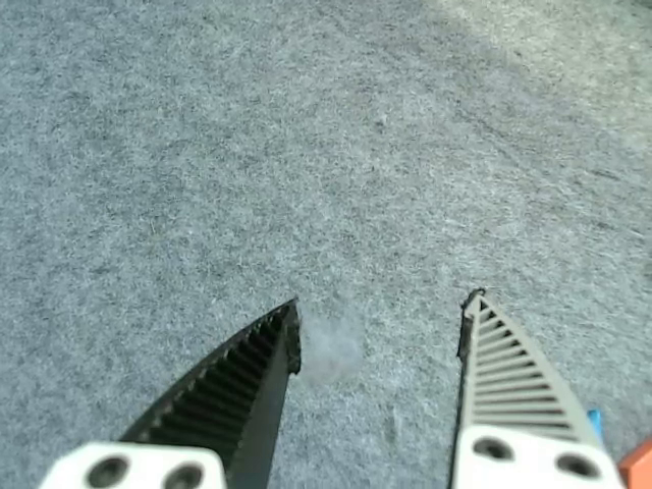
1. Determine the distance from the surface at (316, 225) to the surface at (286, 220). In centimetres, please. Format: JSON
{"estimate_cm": 1.4}
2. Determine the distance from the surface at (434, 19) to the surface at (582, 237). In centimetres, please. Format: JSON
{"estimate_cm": 13.8}
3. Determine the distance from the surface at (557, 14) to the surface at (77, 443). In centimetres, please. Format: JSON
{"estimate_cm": 30.6}
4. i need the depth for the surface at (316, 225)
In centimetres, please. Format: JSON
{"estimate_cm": 20.6}
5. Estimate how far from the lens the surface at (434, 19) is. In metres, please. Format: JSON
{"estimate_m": 0.249}
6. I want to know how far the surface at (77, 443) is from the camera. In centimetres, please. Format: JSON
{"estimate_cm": 17.4}
